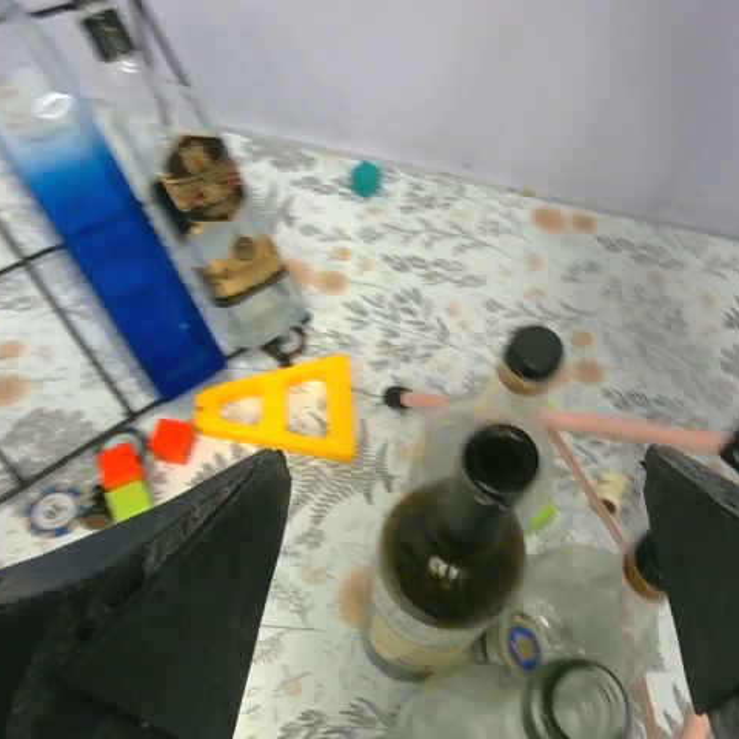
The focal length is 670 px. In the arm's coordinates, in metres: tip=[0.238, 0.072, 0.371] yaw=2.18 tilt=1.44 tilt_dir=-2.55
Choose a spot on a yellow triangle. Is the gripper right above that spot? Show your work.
Yellow triangle: pixel (328, 370)
Going straight down, the gripper lands at: (376, 687)
Error right in the picture ≈ -0.060 m
Error up in the picture ≈ 0.246 m
Picture right, in the arm's axes = (cos(yaw), sin(yaw)) = (cos(2.18), sin(2.18)) = (-0.572, 0.820)
Picture up, in the arm's axes = (-sin(yaw), cos(yaw)) = (-0.820, -0.572)
Move = error right × picture right + error up × picture up = -0.060 × (-0.572, 0.820) + 0.246 × (-0.820, -0.572) = (-0.167, -0.190) m
Goal = tip + move = (0.238, 0.072) + (-0.167, -0.190) = (0.071, -0.118) m
Length of the move = √((-0.167)² + (-0.190)²) = 0.253 m
Lined up (within 0.02 m)? 0.253 ≥ 0.02, so no
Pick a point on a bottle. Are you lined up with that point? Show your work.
Bottle: pixel (450, 553)
Going straight down, the gripper lands at: (376, 687)
Error right in the picture ≈ 0.019 m
Error up in the picture ≈ 0.029 m
Picture right, in the arm's axes = (cos(yaw), sin(yaw)) = (cos(2.18), sin(2.18)) = (-0.572, 0.820)
Picture up, in the arm's axes = (-sin(yaw), cos(yaw)) = (-0.820, -0.572)
Move = error right × picture right + error up × picture up = 0.019 × (-0.572, 0.820) + 0.029 × (-0.820, -0.572) = (-0.035, -0.001) m
Goal = tip + move = (0.238, 0.072) + (-0.035, -0.001) = (0.203, 0.071) m
Length of the move = √((-0.035)² + (-0.001)²) = 0.035 m
Lined up (within 0.02 m)? 0.035 ≥ 0.02, so no
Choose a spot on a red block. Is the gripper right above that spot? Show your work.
Red block: pixel (174, 431)
Going straight down, the gripper lands at: (376, 687)
Error right in the picture ≈ -0.167 m
Error up in the picture ≈ 0.171 m
Picture right, in the arm's axes = (cos(yaw), sin(yaw)) = (cos(2.18), sin(2.18)) = (-0.572, 0.820)
Picture up, in the arm's axes = (-sin(yaw), cos(yaw)) = (-0.820, -0.572)
Move = error right × picture right + error up × picture up = -0.167 × (-0.572, 0.820) + 0.171 × (-0.820, -0.572) = (-0.045, -0.235) m
Goal = tip + move = (0.238, 0.072) + (-0.045, -0.235) = (0.193, -0.163) m
Length of the move = √((-0.045)² + (-0.235)²) = 0.239 m
Lined up (within 0.02 m)? 0.239 ≥ 0.02, so no
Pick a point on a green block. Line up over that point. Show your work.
Green block: pixel (123, 496)
Going straight down, the gripper lands at: (376, 687)
Error right in the picture ≈ -0.194 m
Error up in the picture ≈ 0.121 m
Picture right, in the arm's axes = (cos(yaw), sin(yaw)) = (cos(2.18), sin(2.18)) = (-0.572, 0.820)
Picture up, in the arm's axes = (-sin(yaw), cos(yaw)) = (-0.820, -0.572)
Move = error right × picture right + error up × picture up = -0.194 × (-0.572, 0.820) + 0.121 × (-0.820, -0.572) = (0.012, -0.228) m
Goal = tip + move = (0.238, 0.072) + (0.012, -0.228) = (0.250, -0.156) m
Length of the move = √(0.012² + (-0.228)²) = 0.228 m
Lined up before the move (within 0.02 m)? 0.228 ≥ 0.02, so no
